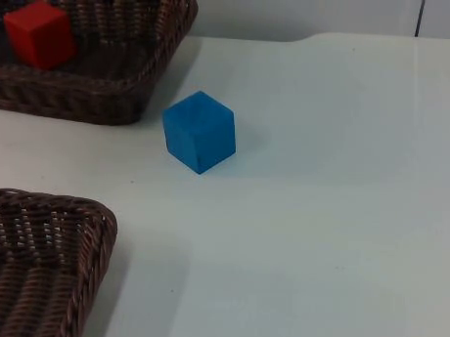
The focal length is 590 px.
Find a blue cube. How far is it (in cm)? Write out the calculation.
Pixel: (199, 131)
Opposite edges: (182, 101), (219, 162)
Size in the image = sqrt((219 - 182)**2 + (162 - 101)**2) = 71 px
Real size ~ 6.6 cm
Depth = focal length * real size / size in the image = 590 * 6.6 / 71 = 54.8 cm
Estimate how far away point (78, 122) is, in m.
0.627
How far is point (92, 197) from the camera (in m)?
0.553
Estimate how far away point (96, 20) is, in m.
0.696
